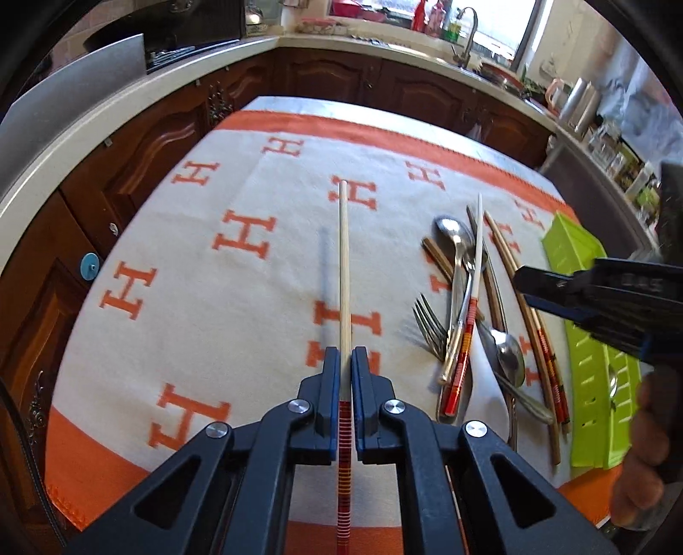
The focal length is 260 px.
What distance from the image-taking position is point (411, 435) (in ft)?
0.210

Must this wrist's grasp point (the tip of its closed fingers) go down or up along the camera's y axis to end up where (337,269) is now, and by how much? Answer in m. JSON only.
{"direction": "up", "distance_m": 0.050}

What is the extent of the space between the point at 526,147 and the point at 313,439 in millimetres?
1197

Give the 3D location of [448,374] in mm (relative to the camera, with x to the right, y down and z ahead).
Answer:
(69, 54, 150)

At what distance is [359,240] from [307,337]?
0.306ft

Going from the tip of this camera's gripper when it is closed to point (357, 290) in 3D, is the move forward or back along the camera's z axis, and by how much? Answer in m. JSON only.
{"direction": "forward", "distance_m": 0.056}

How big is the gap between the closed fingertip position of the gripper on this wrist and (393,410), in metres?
0.058

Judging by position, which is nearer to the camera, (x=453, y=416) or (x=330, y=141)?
(x=453, y=416)

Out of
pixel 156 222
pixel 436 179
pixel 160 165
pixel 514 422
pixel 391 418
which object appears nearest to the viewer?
pixel 391 418

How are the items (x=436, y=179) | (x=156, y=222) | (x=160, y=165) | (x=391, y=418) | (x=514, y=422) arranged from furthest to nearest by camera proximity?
(x=160, y=165) → (x=436, y=179) → (x=156, y=222) → (x=514, y=422) → (x=391, y=418)

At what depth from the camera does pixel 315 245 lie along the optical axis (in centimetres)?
20.2

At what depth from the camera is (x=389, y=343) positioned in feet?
0.554

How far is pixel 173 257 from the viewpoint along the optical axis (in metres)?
0.177

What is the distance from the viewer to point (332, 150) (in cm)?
28.5

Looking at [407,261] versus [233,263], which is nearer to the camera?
[233,263]

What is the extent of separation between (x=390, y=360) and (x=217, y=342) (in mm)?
111

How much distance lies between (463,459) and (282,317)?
0.135 m

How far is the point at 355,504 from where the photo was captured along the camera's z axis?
0.366 feet

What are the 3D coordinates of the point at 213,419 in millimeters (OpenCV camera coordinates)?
(-73, 75, 126)

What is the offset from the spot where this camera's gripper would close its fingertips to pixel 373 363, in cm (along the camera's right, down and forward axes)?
(2.2, 1.2, 2.9)

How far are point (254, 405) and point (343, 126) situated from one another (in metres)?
0.365

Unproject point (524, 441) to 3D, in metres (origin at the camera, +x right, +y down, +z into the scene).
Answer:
(0.142, 0.117, 0.138)

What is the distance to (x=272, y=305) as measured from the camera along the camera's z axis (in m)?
0.170

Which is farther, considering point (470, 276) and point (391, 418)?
point (470, 276)

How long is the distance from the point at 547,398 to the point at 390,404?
0.184m

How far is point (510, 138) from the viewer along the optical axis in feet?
2.427

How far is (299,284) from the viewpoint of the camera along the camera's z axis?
182 millimetres
